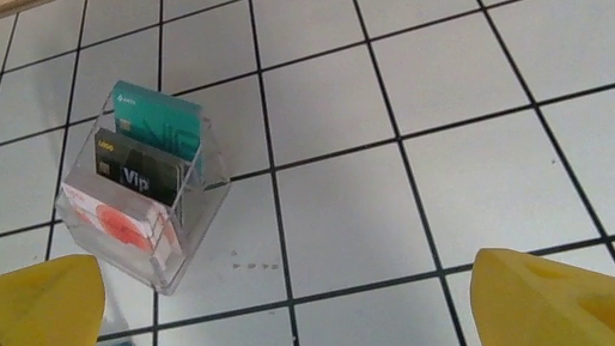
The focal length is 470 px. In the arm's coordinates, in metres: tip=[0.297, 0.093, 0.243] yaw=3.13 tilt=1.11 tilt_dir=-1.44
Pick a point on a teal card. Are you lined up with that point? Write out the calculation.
Teal card: at (157, 126)
Where the gripper would land if it went straight down: below the picture
Error right in the picture ≈ -0.141 m
Error up in the picture ≈ 0.168 m
Picture right, in the arm's axes = (cos(yaw), sin(yaw)) = (cos(3.13), sin(3.13)) = (-1.000, 0.012)
Picture up, in the arm's axes = (-sin(yaw), cos(yaw)) = (-0.012, -1.000)
Move = error right × picture right + error up × picture up = -0.141 × (-1.000, 0.012) + 0.168 × (-0.012, -1.000) = (0.139, -0.170) m
New position = tip + move = (0.297, 0.093) + (0.139, -0.170) = (0.436, -0.077) m
Distance to move = √(0.139² + (-0.170)²) = 0.220 m
Lined up (within 0.02 m)? 0.220 ≥ 0.02, so no
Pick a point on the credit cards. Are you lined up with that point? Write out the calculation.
Credit cards: at (148, 149)
Where the gripper would land if it went straight down: below the picture
Error right in the picture ≈ -0.146 m
Error up in the picture ≈ 0.149 m
Picture right, in the arm's axes = (cos(yaw), sin(yaw)) = (cos(3.13), sin(3.13)) = (-1.000, 0.012)
Picture up, in the arm's axes = (-sin(yaw), cos(yaw)) = (-0.012, -1.000)
Move = error right × picture right + error up × picture up = -0.146 × (-1.000, 0.012) + 0.149 × (-0.012, -1.000) = (0.144, -0.151) m
New position = tip + move = (0.297, 0.093) + (0.144, -0.151) = (0.441, -0.058) m
Distance to move = √(0.144² + (-0.151)²) = 0.209 m
Lined up (within 0.02 m)? 0.209 ≥ 0.02, so no
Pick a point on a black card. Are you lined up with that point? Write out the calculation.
Black card: at (136, 169)
Where the gripper would land if it went straight down: below the picture
Error right in the picture ≈ -0.161 m
Error up in the picture ≈ 0.141 m
Picture right, in the arm's axes = (cos(yaw), sin(yaw)) = (cos(3.13), sin(3.13)) = (-1.000, 0.012)
Picture up, in the arm's axes = (-sin(yaw), cos(yaw)) = (-0.012, -1.000)
Move = error right × picture right + error up × picture up = -0.161 × (-1.000, 0.012) + 0.141 × (-0.012, -1.000) = (0.159, -0.143) m
New position = tip + move = (0.297, 0.093) + (0.159, -0.143) = (0.456, -0.050) m
Distance to move = √(0.159² + (-0.143)²) = 0.214 m
Lined up (within 0.02 m)? 0.214 ≥ 0.02, so no
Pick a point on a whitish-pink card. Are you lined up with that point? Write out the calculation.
Whitish-pink card: at (113, 225)
Where the gripper would land if it went straight down: below the picture
Error right in the picture ≈ -0.183 m
Error up in the picture ≈ 0.106 m
Picture right, in the arm's axes = (cos(yaw), sin(yaw)) = (cos(3.13), sin(3.13)) = (-1.000, 0.012)
Picture up, in the arm's axes = (-sin(yaw), cos(yaw)) = (-0.012, -1.000)
Move = error right × picture right + error up × picture up = -0.183 × (-1.000, 0.012) + 0.106 × (-0.012, -1.000) = (0.182, -0.108) m
New position = tip + move = (0.297, 0.093) + (0.182, -0.108) = (0.479, -0.015) m
Distance to move = √(0.182² + (-0.108)²) = 0.212 m
Lined up (within 0.02 m)? 0.212 ≥ 0.02, so no
